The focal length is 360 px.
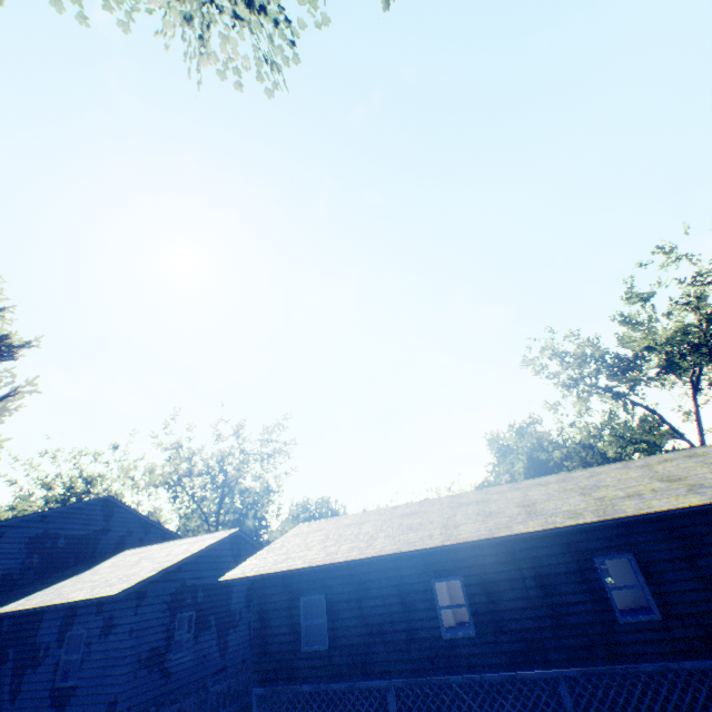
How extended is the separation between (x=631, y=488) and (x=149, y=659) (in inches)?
704

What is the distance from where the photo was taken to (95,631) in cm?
1299

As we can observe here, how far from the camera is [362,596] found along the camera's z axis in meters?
12.5

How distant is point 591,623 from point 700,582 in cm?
308

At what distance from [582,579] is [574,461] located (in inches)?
1836

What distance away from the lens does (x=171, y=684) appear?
43.7 feet

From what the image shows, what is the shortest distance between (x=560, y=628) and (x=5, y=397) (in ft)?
64.4

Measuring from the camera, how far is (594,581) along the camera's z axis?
10492 millimetres

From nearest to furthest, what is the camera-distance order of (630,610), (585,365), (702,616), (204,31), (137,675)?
(702,616) → (204,31) → (137,675) → (630,610) → (585,365)

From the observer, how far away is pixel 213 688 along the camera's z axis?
13.3 m

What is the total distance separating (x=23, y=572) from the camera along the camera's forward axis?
18.1m

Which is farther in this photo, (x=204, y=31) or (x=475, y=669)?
(x=204, y=31)

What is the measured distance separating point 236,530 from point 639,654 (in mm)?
16038

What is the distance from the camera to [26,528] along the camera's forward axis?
61.2 feet

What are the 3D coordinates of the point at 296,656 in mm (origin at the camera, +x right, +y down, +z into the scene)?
(-2083, 10533, 12461)

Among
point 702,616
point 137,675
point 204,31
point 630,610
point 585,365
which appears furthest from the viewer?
point 585,365

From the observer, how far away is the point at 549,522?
1077cm

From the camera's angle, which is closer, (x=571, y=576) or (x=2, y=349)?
(x=571, y=576)

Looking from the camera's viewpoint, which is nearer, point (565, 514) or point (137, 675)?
point (565, 514)

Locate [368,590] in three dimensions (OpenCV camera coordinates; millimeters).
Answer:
(451, 8259, 12555)

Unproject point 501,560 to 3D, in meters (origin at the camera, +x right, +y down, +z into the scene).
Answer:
(4.71, 6.62, 11.54)

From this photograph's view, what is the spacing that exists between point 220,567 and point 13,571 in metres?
10.6

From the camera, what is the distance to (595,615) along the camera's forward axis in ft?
33.3
